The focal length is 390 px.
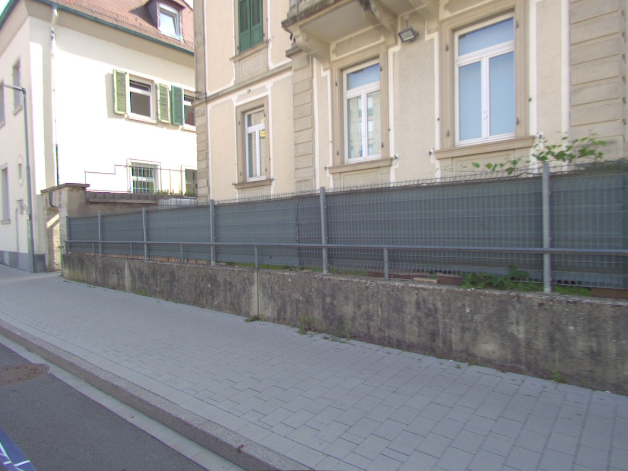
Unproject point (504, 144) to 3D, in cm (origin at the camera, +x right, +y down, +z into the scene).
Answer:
(300, -140, 627)

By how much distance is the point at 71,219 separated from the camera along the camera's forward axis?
37.8 feet

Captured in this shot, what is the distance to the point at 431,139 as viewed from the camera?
7.10m

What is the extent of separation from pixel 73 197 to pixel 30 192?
9.48 ft

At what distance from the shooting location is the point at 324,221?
5.11m

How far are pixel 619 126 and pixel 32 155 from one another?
16.1 m

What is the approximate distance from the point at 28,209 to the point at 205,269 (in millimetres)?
11310

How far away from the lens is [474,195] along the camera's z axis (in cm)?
394

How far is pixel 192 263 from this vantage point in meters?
6.96

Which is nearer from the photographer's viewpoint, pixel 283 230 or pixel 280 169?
pixel 283 230

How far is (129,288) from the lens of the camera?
861cm

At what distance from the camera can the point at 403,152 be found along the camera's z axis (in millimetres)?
7467

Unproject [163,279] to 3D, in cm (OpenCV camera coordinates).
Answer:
(-295, 84, 759)

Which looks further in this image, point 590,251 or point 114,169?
point 114,169

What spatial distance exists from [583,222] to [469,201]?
3.15 ft

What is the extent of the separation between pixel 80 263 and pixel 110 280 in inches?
80.9

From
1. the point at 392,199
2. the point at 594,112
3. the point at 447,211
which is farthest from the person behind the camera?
the point at 594,112

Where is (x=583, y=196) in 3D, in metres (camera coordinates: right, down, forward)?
(2.27, -0.32, 3.39)

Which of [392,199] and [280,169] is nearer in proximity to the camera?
[392,199]

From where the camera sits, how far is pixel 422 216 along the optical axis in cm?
429

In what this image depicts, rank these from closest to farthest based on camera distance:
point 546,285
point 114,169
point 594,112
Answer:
point 546,285, point 594,112, point 114,169

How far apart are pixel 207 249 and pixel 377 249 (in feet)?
11.6

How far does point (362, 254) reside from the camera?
4.84 m
